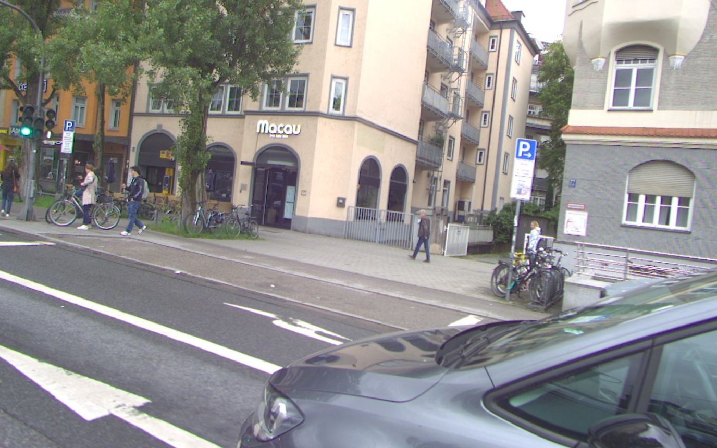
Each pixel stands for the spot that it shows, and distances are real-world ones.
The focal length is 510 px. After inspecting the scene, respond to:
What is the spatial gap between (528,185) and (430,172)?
76.2 feet

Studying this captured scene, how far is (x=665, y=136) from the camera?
17026mm

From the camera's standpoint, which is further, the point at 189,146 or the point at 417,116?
the point at 417,116

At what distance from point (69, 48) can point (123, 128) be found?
60.6ft

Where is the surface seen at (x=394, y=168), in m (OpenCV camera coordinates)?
(1.83, -2.78, 26.62)

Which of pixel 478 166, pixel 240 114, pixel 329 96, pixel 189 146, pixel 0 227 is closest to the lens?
pixel 0 227

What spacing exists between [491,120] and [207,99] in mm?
32396

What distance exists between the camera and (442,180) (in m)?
36.2

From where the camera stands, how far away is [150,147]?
96.3ft

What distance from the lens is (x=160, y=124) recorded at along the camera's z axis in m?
28.9

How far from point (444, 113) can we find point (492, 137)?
11.6 m

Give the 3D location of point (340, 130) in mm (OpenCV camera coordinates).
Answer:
(-821, -4034, 22938)

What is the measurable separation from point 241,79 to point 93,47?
14.7ft

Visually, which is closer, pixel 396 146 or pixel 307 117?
pixel 307 117

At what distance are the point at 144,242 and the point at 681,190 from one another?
16486 millimetres

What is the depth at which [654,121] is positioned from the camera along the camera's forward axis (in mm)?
17283

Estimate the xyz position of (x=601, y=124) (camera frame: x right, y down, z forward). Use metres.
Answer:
(8.34, -3.30, 18.00)

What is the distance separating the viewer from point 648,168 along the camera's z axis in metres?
17.5

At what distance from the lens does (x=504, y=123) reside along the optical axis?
4148 cm

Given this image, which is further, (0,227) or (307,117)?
(307,117)

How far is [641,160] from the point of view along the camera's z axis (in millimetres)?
17483

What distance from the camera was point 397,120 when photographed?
2629cm

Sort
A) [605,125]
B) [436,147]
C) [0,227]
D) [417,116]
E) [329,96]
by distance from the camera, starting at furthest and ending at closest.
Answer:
[436,147] > [417,116] > [329,96] > [605,125] > [0,227]
